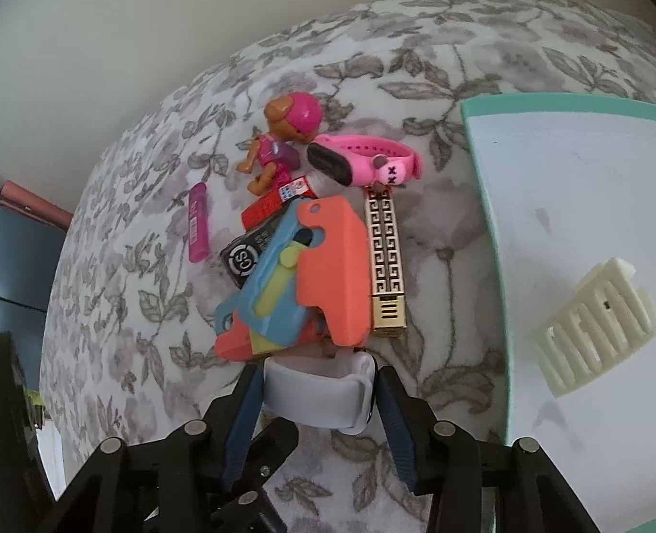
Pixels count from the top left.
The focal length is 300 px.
what depth is the white smartwatch @ 318,395 at -> Looking through the camera, the white smartwatch @ 318,395 is about 0.103m away.
Pixel 425,435 or pixel 393,297: which one is nearer the camera? -> From the camera's viewpoint, the closer of pixel 425,435 and pixel 393,297 is pixel 425,435.
Where along the depth axis is pixel 378,336, counting from the camera? -> The image puts pixel 378,336 at a depth of 0.146m.
